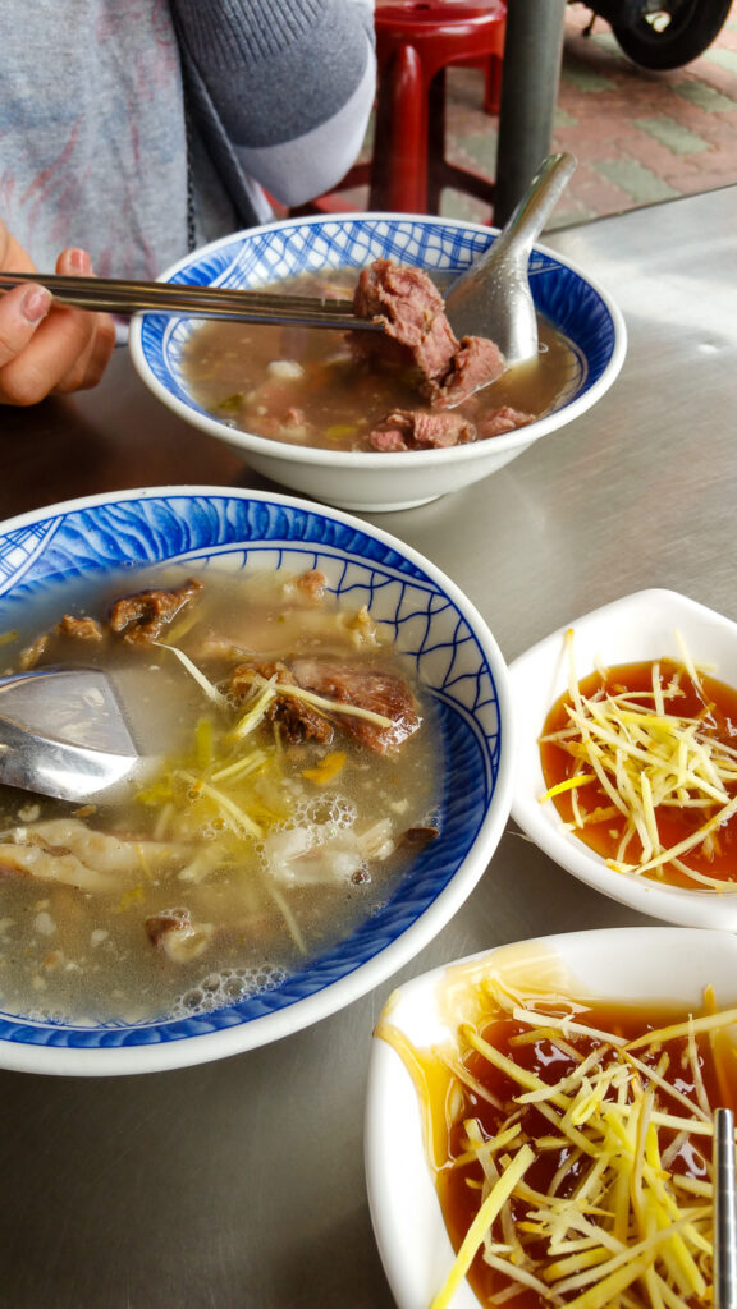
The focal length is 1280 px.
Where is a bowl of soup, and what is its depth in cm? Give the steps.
Pixel: (344, 380)
Edges: (132, 348), (616, 372)
Span in pixels = √((616 − 132)² + (372 − 348)²) = 485 px
True span ≈ 16.2 cm
Distance = focal length × true span / span in pixels = 1280 × 16.2 / 485 = 42.8 cm
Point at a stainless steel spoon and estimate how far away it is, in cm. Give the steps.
Pixel: (506, 271)
Edges: (484, 334), (553, 156)
Span in pixels = √((553 − 484)² + (334 − 156)²) = 191 px
True span ≈ 6.6 cm
Distance = focal length × true span / span in pixels = 1280 × 6.6 / 191 = 44.2 cm
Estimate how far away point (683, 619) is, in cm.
35.3
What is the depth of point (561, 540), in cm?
41.3
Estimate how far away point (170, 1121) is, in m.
0.282
